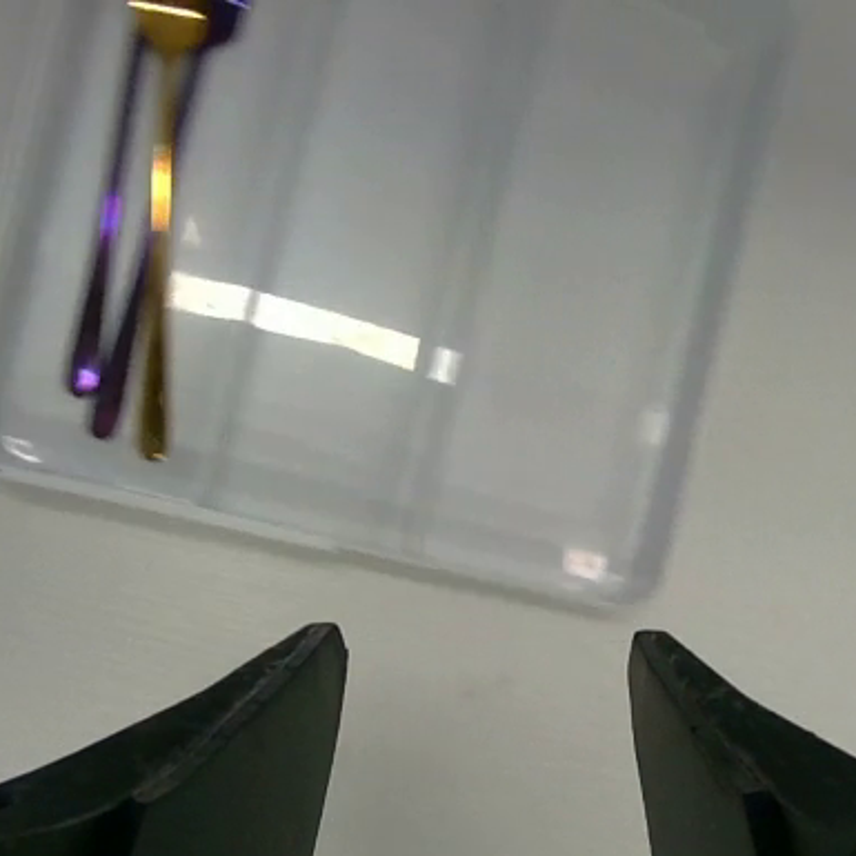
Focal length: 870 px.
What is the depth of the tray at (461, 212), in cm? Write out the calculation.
Physical size ≈ 29.3 cm
Opposite edges: (9, 164), (716, 311)
Size in the image = √((716 − 9)² + (311 − 164)²) = 722 px
Distance from the camera = focal length × physical size ÷ size in the image = 870 × 29.3 ÷ 722 = 35.3 cm
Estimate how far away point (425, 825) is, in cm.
37.4
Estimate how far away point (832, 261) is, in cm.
40.6
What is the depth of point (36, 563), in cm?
33.7
